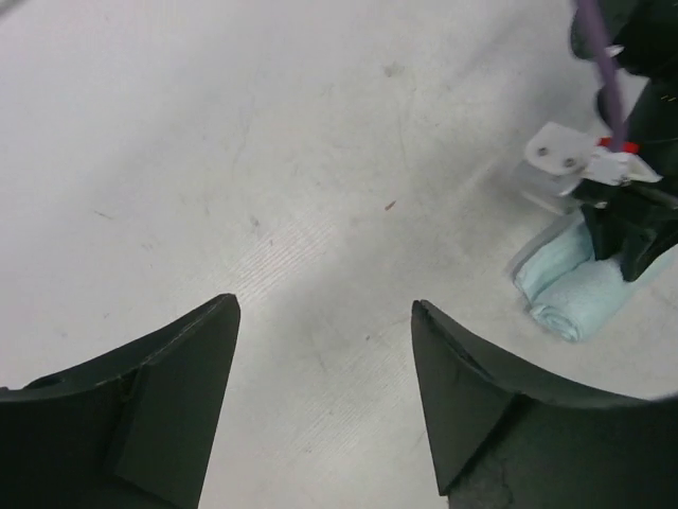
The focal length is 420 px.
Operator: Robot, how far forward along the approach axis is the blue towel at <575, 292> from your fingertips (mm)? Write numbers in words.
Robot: one hundred thirty-four millimetres
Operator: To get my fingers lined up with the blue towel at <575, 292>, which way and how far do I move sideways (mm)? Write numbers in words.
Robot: right: two hundred seventeen millimetres
